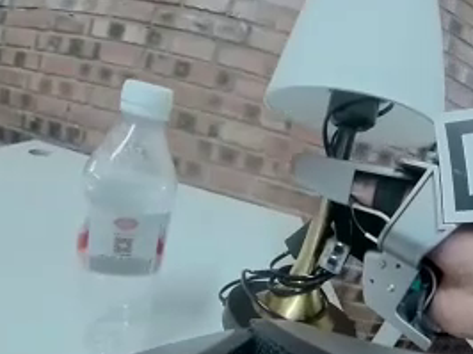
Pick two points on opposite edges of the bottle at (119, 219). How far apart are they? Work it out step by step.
Physical span ≈ 4.9 cm
Endpoints: (85, 217), (167, 224)
Span in pixels = √((167 − 85)² + (224 − 217)²) = 82 px
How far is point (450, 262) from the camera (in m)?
0.130
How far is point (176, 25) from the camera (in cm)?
59.8
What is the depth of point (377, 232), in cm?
17.3
